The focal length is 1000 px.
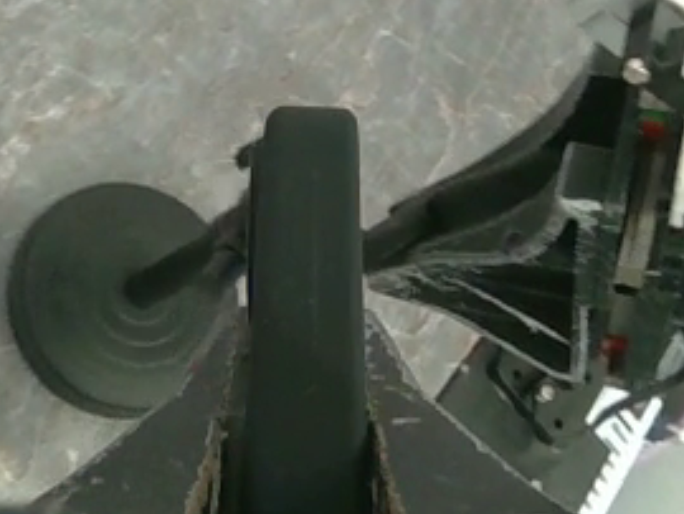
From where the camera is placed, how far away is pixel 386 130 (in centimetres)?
59.3

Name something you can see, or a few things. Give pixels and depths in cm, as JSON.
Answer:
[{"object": "phone", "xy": [305, 350], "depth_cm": 10.4}]

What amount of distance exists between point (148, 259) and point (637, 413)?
342 mm

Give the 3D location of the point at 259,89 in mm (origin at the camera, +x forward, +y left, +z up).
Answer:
(551, 46, 94)

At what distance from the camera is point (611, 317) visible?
280 millimetres

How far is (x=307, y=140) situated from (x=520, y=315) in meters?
0.23

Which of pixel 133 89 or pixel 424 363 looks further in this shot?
pixel 424 363

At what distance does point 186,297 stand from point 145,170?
7.1 centimetres

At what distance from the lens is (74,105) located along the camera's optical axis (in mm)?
488

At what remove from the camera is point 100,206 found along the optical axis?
1.560ft

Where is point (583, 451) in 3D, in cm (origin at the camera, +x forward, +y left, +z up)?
(60.9, -14.5, -11.7)

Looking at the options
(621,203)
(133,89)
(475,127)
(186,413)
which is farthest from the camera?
(475,127)

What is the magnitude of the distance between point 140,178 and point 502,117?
0.858 feet

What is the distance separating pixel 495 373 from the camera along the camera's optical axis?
23.03 inches

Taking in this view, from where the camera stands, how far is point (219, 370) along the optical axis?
11.4 cm

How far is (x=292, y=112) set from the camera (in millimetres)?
124

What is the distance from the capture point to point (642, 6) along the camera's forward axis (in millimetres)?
212

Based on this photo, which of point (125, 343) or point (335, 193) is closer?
point (335, 193)
